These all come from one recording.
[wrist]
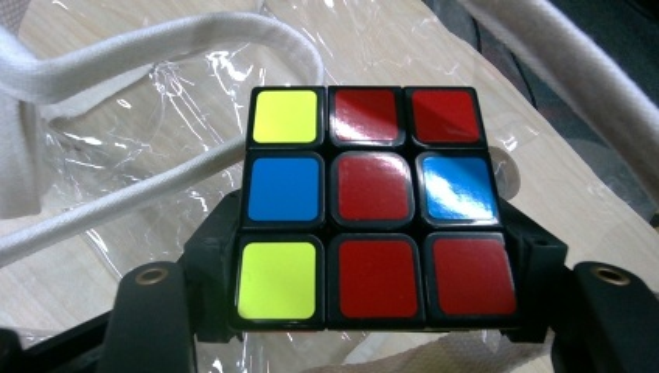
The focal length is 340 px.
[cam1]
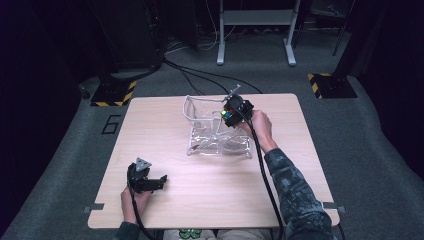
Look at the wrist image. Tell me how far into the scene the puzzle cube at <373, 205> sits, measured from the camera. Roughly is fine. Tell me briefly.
Depth: 8 centimeters.
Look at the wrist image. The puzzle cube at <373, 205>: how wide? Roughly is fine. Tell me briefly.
6 centimeters
